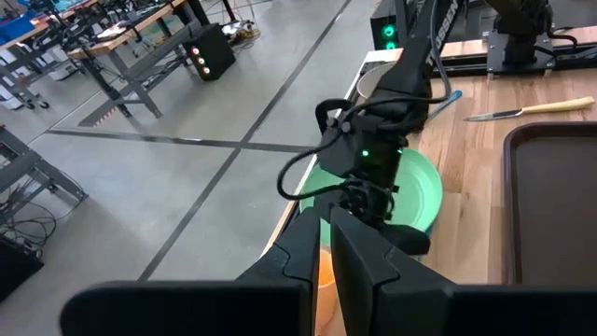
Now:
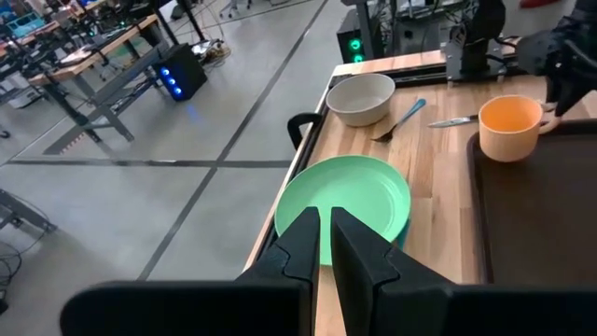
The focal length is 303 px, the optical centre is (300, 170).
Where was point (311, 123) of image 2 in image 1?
[339, 109]
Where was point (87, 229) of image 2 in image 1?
[115, 199]
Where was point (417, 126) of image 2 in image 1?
[451, 118]
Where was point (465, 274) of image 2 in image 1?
[491, 272]
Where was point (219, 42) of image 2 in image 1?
[249, 23]
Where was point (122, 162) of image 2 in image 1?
[150, 138]
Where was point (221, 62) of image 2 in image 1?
[250, 43]
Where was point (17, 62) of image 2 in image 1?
[57, 35]
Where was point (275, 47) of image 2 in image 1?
[305, 30]
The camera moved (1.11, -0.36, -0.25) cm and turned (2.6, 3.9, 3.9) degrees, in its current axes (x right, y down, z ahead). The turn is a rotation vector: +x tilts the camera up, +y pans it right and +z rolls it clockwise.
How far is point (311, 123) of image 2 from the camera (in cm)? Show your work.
In image 1: (339, 109)
Lens distortion: small
Corrected for the turn = (339, 109) rotated by (-2.6, -3.9, -3.9) degrees = (314, 122)
Parallax in x = 314 - 311 = 3 px, too small to triangulate
Depth by eye ≈ 82.8 cm
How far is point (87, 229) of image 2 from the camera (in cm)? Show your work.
In image 1: (115, 199)
Lens distortion: small
Corrected for the turn = (115, 199) rotated by (-2.6, -3.9, -3.9) degrees = (87, 229)
Parallax in x = 87 - 87 = 0 px, too small to triangulate
Depth by eye ≈ 234.7 cm
